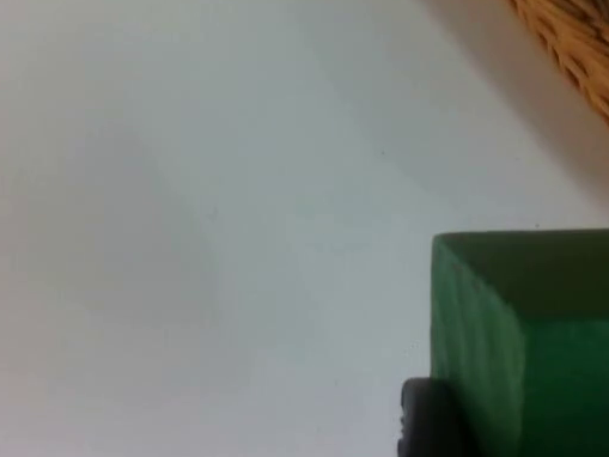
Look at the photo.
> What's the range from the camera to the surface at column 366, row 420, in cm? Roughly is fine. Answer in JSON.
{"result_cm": 33}
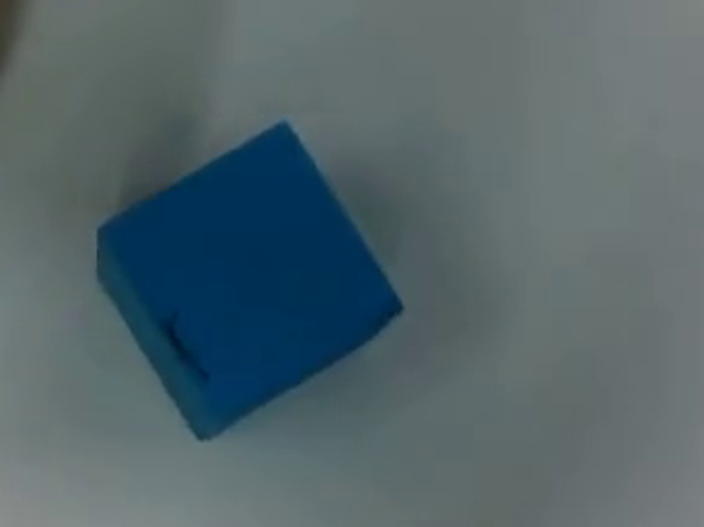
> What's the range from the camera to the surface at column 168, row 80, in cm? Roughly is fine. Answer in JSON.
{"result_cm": 37}
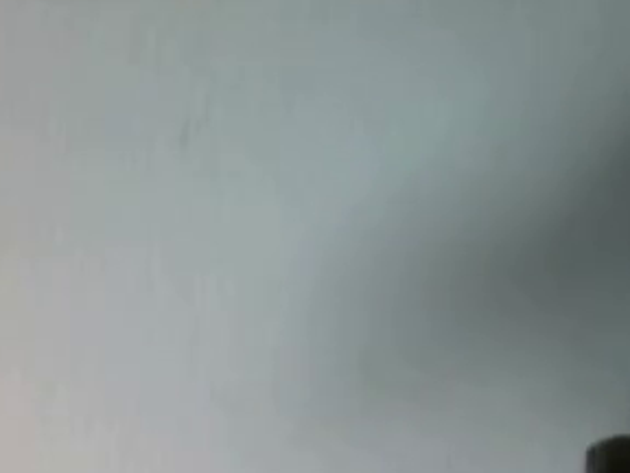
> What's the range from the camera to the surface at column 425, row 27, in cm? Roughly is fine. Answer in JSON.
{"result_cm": 13}
